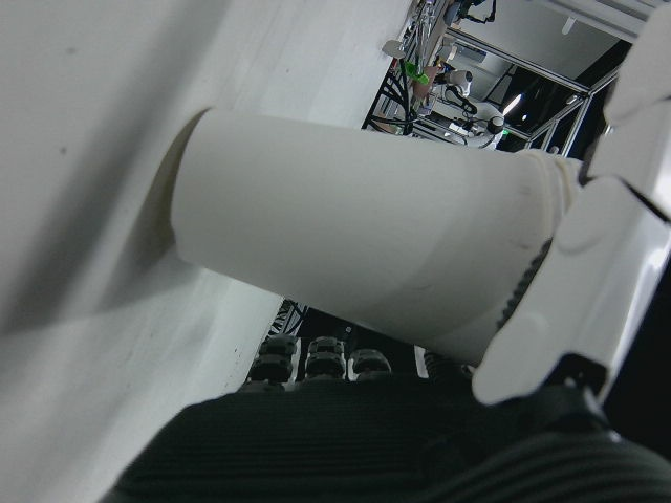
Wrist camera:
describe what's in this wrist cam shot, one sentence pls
A robot hand with white finger segments and a dark palm is around a plain white cylinder near a pale surface, with a cluttered lab-like area with metal framing in the background.
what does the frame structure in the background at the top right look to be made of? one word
Metal
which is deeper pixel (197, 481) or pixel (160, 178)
pixel (160, 178)
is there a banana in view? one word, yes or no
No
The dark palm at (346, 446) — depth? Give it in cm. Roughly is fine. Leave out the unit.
8
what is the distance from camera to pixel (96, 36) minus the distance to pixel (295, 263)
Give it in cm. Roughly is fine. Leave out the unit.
-4
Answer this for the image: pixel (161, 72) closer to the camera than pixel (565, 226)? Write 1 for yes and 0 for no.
0
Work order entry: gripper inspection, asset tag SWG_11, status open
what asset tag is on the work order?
The asset tag is SWG_11.
